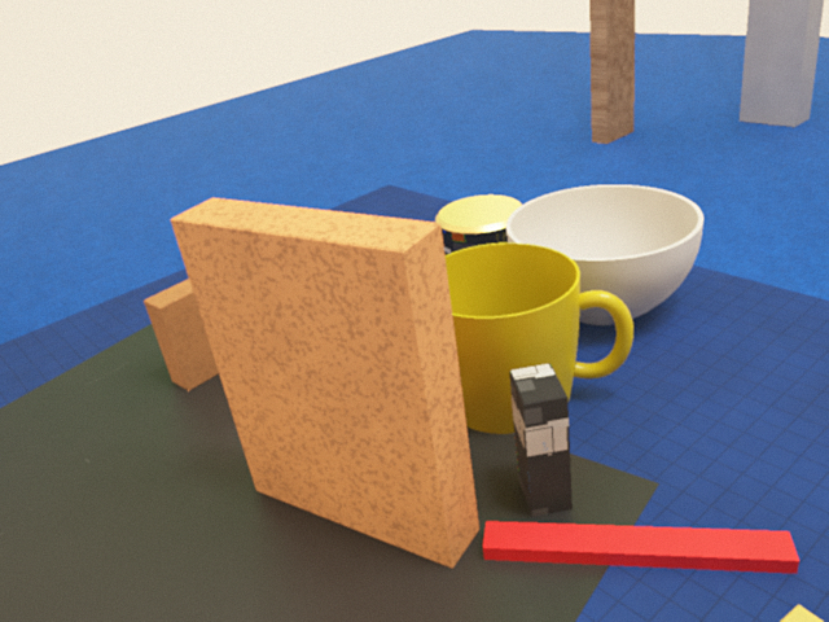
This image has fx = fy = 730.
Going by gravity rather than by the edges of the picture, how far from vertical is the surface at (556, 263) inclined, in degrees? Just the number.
1
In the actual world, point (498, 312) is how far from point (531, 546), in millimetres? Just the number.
186
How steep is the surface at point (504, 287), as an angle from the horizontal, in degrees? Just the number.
86
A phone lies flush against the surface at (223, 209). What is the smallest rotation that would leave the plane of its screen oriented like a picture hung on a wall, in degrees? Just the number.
90
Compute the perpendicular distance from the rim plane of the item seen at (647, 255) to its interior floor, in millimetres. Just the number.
71
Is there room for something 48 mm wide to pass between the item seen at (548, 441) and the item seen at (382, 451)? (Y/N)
N.
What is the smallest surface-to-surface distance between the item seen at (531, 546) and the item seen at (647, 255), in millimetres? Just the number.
175
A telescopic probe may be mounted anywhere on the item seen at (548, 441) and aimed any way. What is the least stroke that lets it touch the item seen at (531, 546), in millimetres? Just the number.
12
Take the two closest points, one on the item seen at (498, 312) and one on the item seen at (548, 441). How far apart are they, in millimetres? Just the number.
32
